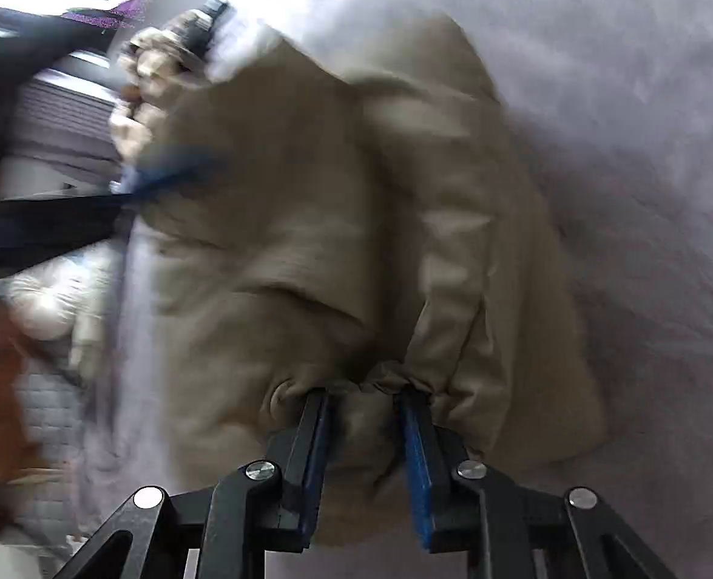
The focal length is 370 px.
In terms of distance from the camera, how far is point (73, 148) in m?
1.64

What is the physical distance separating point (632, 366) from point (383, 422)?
135 mm

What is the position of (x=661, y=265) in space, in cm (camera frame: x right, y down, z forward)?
(15.5, -1.4, 14.1)

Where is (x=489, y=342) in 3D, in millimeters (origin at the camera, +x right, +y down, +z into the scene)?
(44, 17, 115)

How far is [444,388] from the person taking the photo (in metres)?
0.12

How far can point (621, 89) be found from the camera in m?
0.16

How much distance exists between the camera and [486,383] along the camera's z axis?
115mm

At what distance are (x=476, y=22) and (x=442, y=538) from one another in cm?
33.4

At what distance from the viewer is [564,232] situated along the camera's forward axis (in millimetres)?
179

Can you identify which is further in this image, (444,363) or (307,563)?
(307,563)

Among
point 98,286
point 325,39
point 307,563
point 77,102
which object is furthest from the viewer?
point 77,102

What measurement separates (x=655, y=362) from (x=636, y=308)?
0.03m

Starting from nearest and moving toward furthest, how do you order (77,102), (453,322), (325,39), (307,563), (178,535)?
(178,535), (453,322), (307,563), (325,39), (77,102)

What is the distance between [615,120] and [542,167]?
0.06 m

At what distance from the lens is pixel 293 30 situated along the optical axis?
1.560 ft

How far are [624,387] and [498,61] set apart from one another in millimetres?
228

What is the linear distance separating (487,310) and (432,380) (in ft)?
0.10

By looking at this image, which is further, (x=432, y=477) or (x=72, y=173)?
(x=72, y=173)

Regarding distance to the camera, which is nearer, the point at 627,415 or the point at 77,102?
the point at 627,415

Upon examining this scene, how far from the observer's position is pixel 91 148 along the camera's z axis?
1.72 m

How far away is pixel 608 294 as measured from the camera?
156 mm

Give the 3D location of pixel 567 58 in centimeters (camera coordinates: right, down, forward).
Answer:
(13.7, -15.3, 17.8)

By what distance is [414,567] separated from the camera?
17.5cm
